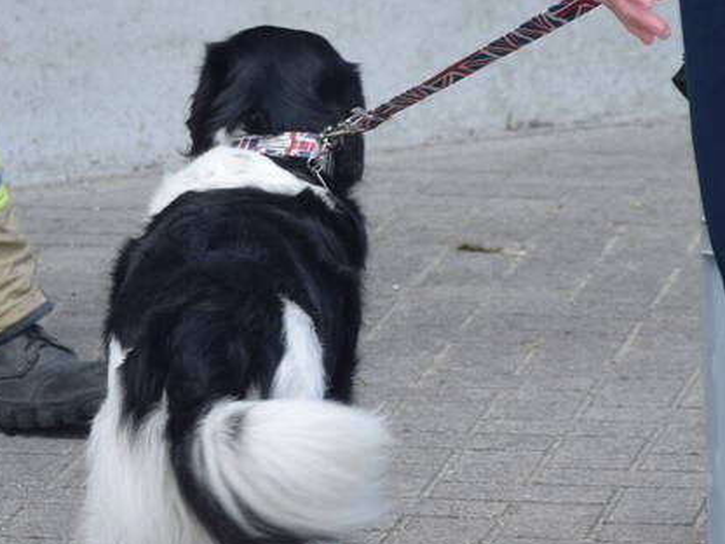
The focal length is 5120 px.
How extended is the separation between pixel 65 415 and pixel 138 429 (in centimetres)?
336

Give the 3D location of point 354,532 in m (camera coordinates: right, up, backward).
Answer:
(-0.01, -0.35, -6.91)

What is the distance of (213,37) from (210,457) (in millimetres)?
8569

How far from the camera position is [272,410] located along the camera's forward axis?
680cm

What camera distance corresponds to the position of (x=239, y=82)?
26.8 ft

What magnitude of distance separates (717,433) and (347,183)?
0.77m

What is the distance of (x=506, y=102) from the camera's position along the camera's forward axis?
16.3 metres

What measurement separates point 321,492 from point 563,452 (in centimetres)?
350

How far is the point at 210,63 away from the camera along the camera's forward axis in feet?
27.5

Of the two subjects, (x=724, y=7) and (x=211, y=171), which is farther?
(x=211, y=171)

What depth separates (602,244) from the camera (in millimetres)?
13509

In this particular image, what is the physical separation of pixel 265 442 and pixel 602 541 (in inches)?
97.2

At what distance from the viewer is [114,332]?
303 inches

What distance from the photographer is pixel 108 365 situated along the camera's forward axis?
304 inches

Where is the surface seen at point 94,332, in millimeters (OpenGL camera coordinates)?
(-629, -141, -12026)

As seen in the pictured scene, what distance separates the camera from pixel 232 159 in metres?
7.96

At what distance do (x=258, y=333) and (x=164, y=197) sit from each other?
830 millimetres

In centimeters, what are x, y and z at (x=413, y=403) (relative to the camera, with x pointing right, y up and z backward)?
(11, -28, -1089)

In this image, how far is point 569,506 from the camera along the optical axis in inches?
375
